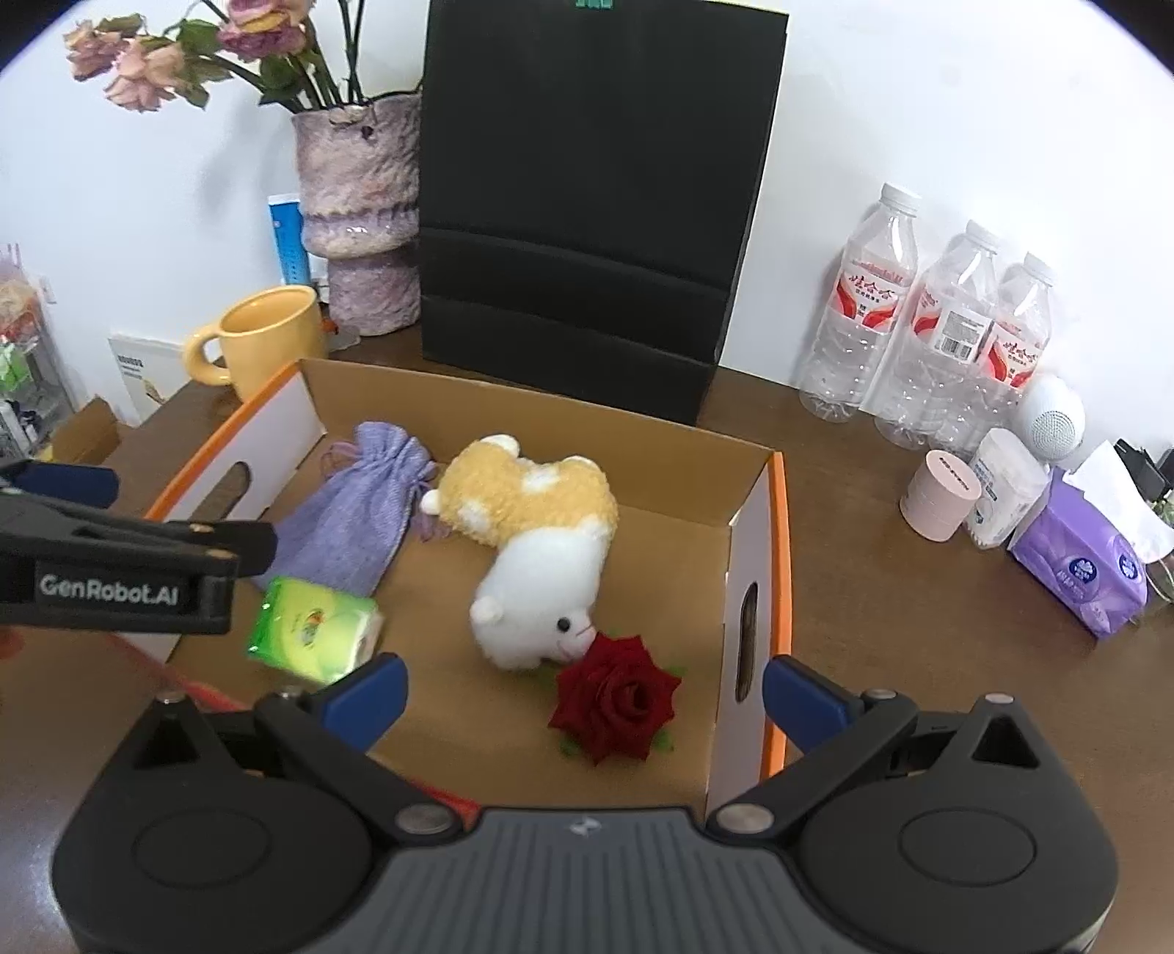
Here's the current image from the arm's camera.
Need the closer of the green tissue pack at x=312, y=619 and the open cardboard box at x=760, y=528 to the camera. the green tissue pack
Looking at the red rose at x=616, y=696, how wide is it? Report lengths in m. 0.052 metres
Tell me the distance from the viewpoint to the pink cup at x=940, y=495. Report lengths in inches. 13.7 inches
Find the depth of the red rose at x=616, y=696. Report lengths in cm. 23.6 centimetres
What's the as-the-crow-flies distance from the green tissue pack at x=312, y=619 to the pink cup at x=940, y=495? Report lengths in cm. 42.3 centimetres
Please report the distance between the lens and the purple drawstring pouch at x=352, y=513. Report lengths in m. 0.299 metres
